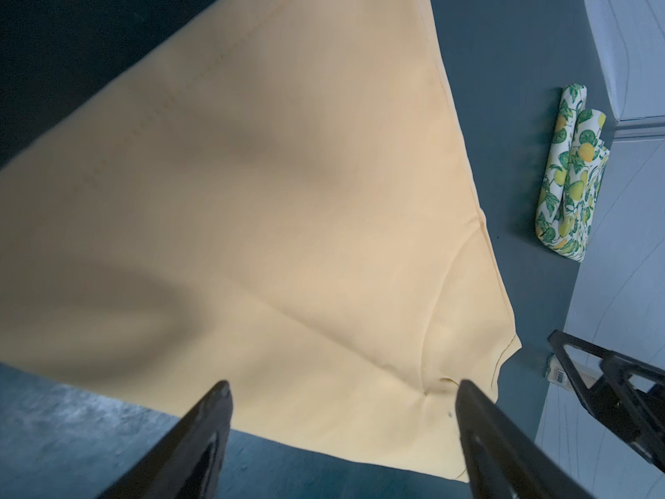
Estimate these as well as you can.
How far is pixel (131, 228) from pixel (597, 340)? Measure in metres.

0.756 metres

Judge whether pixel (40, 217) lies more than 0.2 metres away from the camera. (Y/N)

N

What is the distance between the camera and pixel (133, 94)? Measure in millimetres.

104 millimetres

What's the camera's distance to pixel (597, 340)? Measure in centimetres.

53.4 centimetres

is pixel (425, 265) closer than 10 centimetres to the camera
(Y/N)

N

